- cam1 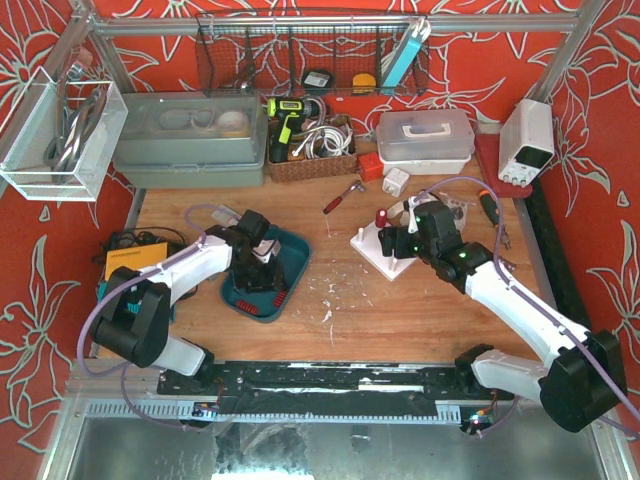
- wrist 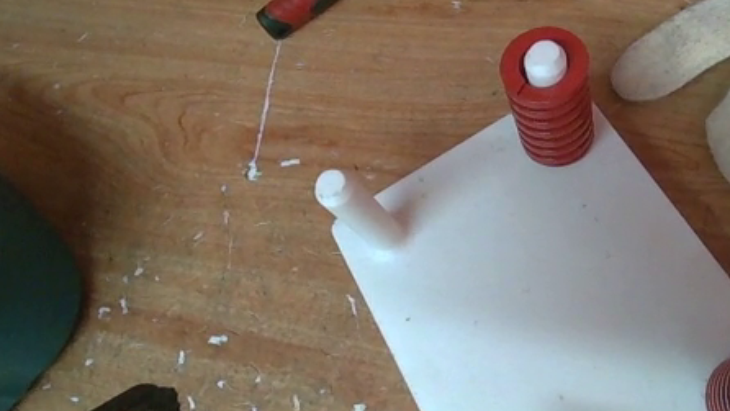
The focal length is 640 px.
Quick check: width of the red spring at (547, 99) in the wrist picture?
0.027 m
